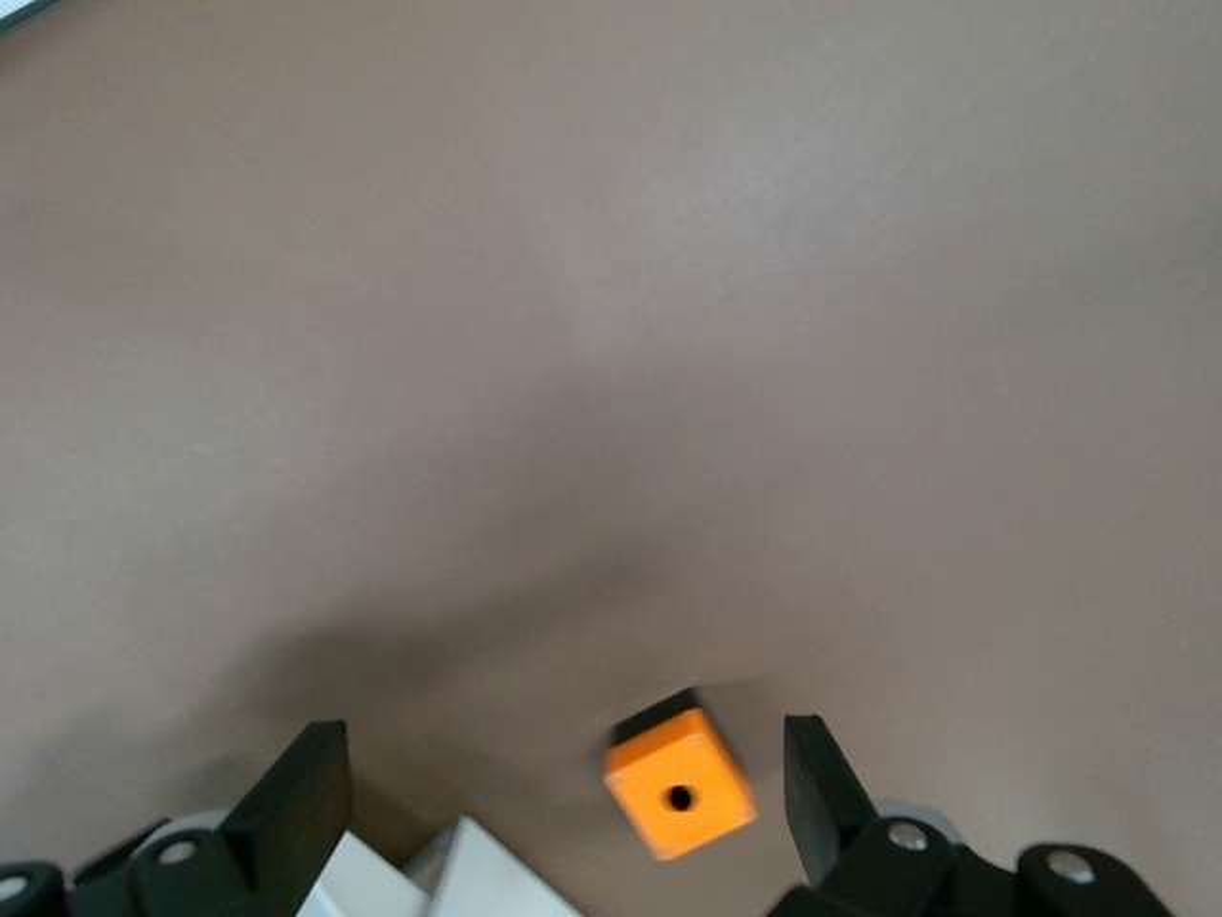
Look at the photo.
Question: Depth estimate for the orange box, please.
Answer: 49.6 cm

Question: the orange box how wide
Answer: 8.1 cm

